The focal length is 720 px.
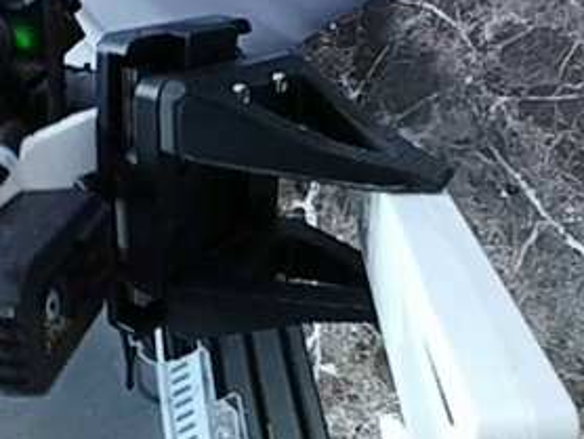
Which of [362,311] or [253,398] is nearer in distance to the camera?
[362,311]

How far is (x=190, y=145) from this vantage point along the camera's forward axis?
0.641 ft

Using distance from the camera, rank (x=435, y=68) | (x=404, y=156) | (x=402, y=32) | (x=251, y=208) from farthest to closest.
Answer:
(x=402, y=32) → (x=435, y=68) → (x=251, y=208) → (x=404, y=156)

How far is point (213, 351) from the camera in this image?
21.52 inches

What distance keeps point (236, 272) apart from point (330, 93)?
0.07 metres

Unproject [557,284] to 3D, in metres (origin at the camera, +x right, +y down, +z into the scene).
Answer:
(0.164, 0.043, 0.426)

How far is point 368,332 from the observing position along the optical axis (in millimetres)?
484

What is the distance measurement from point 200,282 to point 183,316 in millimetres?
12

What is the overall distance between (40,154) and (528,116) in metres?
0.41

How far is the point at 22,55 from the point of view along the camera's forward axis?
0.860ft

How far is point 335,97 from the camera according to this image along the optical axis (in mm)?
220

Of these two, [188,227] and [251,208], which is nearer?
[188,227]

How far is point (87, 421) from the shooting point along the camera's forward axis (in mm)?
578

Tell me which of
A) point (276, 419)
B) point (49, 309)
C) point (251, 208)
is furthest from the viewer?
point (276, 419)

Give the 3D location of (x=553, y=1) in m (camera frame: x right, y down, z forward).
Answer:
(0.222, -0.185, 0.565)

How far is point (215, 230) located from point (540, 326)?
0.846 feet

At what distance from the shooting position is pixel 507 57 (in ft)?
1.83

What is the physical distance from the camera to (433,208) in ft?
0.60

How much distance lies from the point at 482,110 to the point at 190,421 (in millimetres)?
325

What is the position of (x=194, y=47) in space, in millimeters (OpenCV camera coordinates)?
(-31, -52, 216)

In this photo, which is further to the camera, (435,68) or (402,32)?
(402,32)

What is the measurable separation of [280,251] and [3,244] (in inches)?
4.55

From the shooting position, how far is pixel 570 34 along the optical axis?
0.53 metres
